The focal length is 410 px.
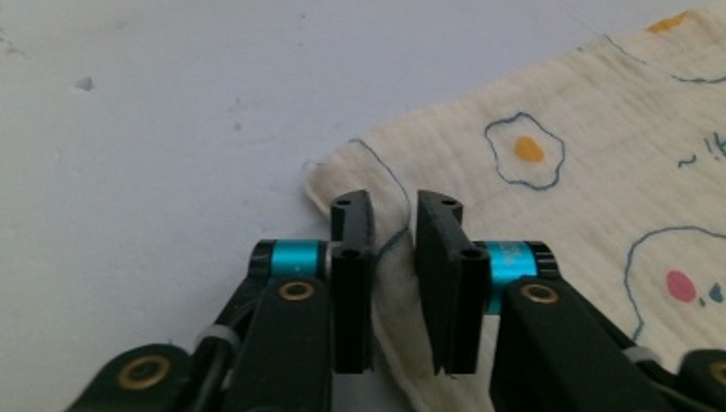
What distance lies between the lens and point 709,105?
6.11 inches

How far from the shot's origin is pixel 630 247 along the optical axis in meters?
0.122

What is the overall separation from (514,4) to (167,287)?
0.178 m

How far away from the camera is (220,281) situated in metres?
0.109

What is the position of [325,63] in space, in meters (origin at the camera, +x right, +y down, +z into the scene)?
(-0.014, -0.054, 0.156)

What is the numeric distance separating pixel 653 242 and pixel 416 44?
0.107m

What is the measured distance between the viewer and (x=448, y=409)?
0.273ft

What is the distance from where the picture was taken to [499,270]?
0.248 feet

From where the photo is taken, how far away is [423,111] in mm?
144

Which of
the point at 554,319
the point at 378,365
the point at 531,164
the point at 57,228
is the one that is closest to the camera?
the point at 554,319

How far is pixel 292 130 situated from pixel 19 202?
0.084 metres

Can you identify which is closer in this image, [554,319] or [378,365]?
[554,319]

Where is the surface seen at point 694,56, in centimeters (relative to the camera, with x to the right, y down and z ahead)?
(13.5, -6.1, 17.0)

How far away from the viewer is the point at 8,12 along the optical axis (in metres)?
0.162

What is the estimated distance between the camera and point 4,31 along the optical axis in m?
0.156

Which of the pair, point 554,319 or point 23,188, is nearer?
point 554,319

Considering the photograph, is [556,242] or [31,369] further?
[556,242]

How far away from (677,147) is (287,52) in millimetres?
144

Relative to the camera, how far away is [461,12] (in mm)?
177

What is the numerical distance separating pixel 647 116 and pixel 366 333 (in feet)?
0.452

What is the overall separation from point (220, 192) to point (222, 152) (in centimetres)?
1.5

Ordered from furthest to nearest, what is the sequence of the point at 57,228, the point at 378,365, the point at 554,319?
the point at 57,228 > the point at 378,365 > the point at 554,319

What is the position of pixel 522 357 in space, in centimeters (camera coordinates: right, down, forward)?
(2.4, 2.3, 6.2)
